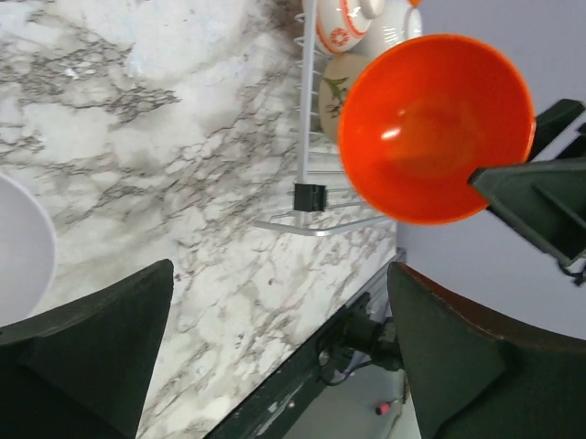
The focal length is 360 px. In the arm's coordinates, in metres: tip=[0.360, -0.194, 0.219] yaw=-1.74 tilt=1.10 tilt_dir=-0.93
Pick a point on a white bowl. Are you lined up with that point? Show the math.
White bowl: at (27, 232)
Spot straight below the gripper: (69, 222)
Error right in the picture ≈ -0.036 m
Error up in the picture ≈ 0.001 m
Picture right, in the arm's axes = (cos(yaw), sin(yaw)) = (cos(-1.74), sin(-1.74)) = (-0.168, -0.986)
Picture up, in the arm's axes = (-sin(yaw), cos(yaw)) = (0.986, -0.168)
Move = error right × picture right + error up × picture up = -0.036 × (-0.168, -0.986) + 0.001 × (0.986, -0.168) = (0.007, 0.035) m
New position = tip + move = (0.360, -0.194) + (0.007, 0.035) = (0.367, -0.159) m
Distance to move = √(0.007² + 0.035²) = 0.036 m
Lined up (within 0.02 m)? 0.036 ≥ 0.02, so no
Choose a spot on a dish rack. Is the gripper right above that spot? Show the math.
Dish rack: at (309, 210)
Spot straight below the gripper: (69, 222)
Error right in the picture ≈ 0.205 m
Error up in the picture ≈ -0.009 m (as if seen from straight overhead; perspective puts the point's pixel above the landing spot)
Picture right, in the arm's axes = (cos(yaw), sin(yaw)) = (cos(-1.74), sin(-1.74)) = (-0.168, -0.986)
Picture up, in the arm's axes = (-sin(yaw), cos(yaw)) = (0.986, -0.168)
Move = error right × picture right + error up × picture up = 0.205 × (-0.168, -0.986) + (-0.009) × (0.986, -0.168) = (-0.043, -0.201) m
New position = tip + move = (0.360, -0.194) + (-0.043, -0.201) = (0.317, -0.395) m
Distance to move = √((-0.043)² + (-0.201)²) = 0.206 m
Lined up (within 0.02 m)? 0.206 ≥ 0.02, so no
